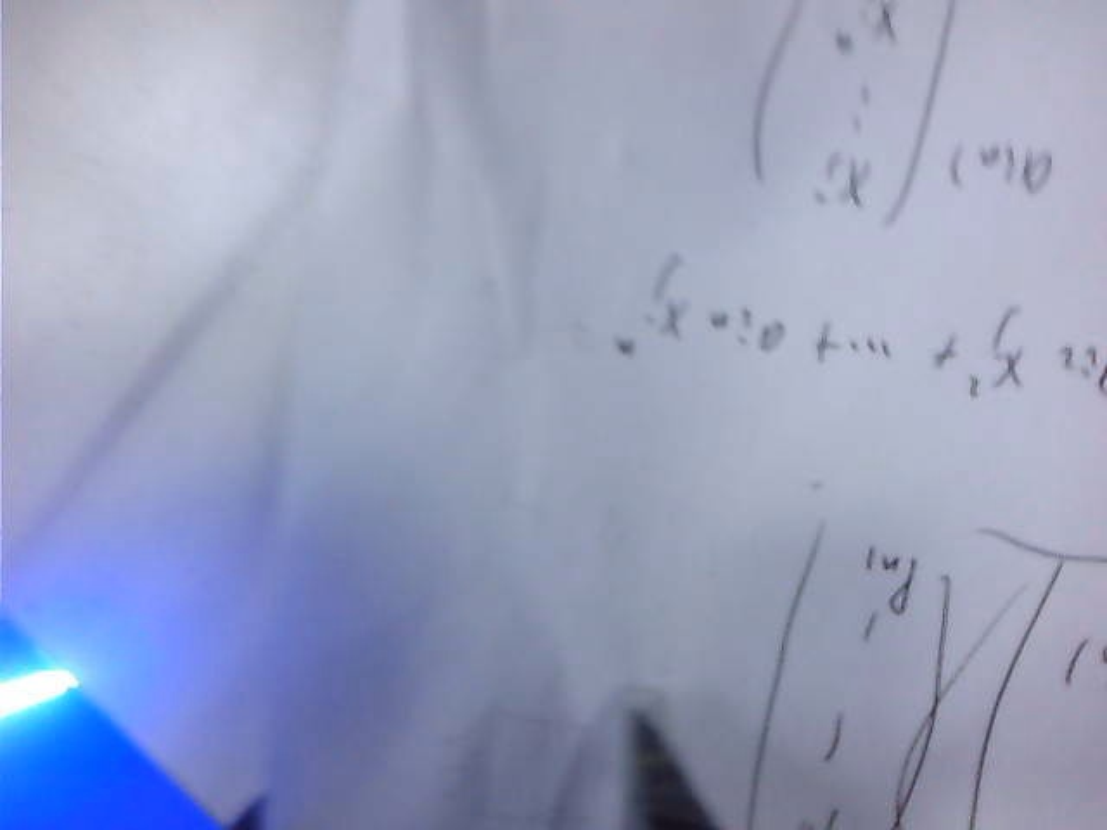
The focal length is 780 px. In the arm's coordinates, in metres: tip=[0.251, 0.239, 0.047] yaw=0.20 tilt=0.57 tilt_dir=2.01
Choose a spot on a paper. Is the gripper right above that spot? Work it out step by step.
Paper: at (689, 372)
Spot straight below the gripper: (529, 661)
Offset right in the picture ~ 0.023 m
Offset up in the picture ~ 0.043 m
Picture right, in the arm's axes = (cos(yaw), sin(yaw)) = (cos(0.20), sin(0.20)) = (0.980, 0.199)
Picture up, in the arm's axes = (-sin(yaw), cos(yaw)) = (-0.199, 0.980)
Move = offset right * picture right + offset up * picture up = 0.023 * (0.980, 0.199) + 0.043 * (-0.199, 0.980) = (0.014, 0.047) m
Goal = tip + move = (0.251, 0.239) + (0.014, 0.047) = (0.265, 0.286) m
Distance to move = sqrt(0.014**2 + 0.047**2) = 0.049 m
Lined up (within 0.02 m)? 0.049 >= 0.02, so no
